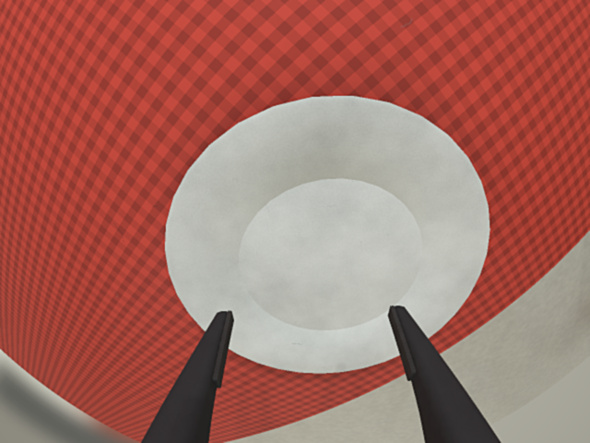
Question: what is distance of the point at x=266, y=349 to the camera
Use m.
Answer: 0.219 metres

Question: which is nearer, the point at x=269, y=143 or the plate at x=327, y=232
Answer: The point at x=269, y=143

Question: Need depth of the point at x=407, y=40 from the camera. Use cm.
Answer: 12.6 centimetres

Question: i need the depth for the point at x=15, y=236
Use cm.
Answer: 18.9 centimetres

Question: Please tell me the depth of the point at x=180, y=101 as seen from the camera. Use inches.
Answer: 5.6 inches

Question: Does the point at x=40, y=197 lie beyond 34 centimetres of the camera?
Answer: Nope

